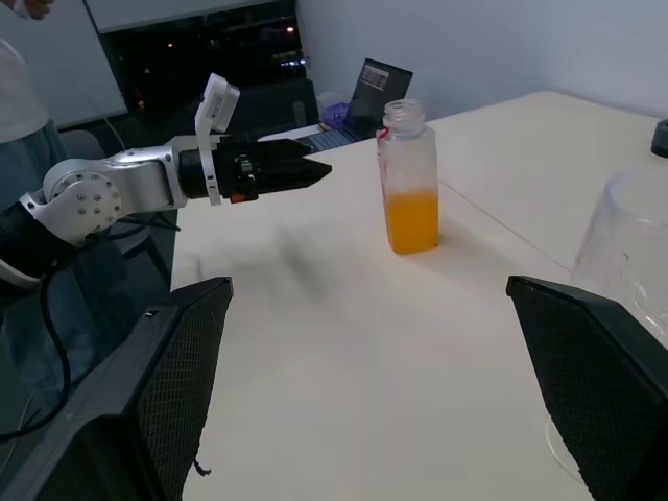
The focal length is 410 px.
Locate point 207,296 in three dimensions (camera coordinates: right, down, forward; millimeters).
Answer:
(-25, 9, 84)

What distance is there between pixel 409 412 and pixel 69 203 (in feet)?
1.039

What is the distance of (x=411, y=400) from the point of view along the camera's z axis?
0.298m

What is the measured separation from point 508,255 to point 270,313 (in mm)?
245

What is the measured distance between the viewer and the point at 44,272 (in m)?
0.353

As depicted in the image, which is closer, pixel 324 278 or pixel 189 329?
pixel 189 329

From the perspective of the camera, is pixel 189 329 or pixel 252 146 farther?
pixel 252 146

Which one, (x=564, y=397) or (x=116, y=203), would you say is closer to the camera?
(x=564, y=397)

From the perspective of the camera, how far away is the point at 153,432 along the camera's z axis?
0.061 meters

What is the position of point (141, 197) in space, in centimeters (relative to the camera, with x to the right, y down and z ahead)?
(-16.9, -5.0, 36.5)

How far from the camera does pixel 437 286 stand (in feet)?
1.293

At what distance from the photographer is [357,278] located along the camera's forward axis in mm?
425

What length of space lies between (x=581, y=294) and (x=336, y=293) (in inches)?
13.17

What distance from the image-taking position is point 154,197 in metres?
0.369

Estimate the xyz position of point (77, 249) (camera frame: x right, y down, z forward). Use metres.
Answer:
(-0.226, -0.004, 0.363)

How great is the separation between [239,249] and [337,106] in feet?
2.448

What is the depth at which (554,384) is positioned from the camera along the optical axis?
0.271 feet

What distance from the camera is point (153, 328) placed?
0.070m

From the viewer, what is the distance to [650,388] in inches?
2.35

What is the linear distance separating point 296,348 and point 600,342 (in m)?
0.307
